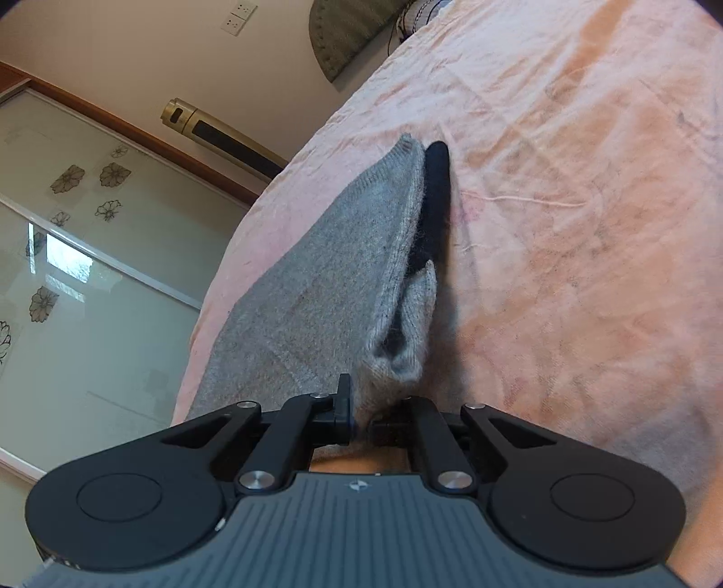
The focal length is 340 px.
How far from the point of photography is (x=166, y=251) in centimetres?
118.9

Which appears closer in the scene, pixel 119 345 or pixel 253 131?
pixel 119 345

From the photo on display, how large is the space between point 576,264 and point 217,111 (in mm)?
1657

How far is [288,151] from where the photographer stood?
1.489 meters

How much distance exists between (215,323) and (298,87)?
1.164m

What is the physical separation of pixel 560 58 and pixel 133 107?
1833 millimetres

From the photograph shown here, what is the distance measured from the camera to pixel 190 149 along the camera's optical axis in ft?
4.741

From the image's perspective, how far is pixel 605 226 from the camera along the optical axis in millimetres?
119

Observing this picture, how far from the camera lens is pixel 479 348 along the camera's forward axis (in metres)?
0.153

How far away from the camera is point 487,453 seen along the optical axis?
0.225 feet

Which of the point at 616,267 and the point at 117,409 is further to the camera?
the point at 117,409

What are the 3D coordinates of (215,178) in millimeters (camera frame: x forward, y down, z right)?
(1560, -648, -737)

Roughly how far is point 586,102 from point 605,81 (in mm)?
25

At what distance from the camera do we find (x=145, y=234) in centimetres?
115.9

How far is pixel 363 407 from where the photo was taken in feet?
0.324

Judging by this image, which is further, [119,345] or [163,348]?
[163,348]

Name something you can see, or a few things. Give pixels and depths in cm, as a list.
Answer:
- gold cylinder (217, 129): 118.3 cm

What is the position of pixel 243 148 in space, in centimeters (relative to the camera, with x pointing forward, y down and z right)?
(125.7, -65.0, -47.9)
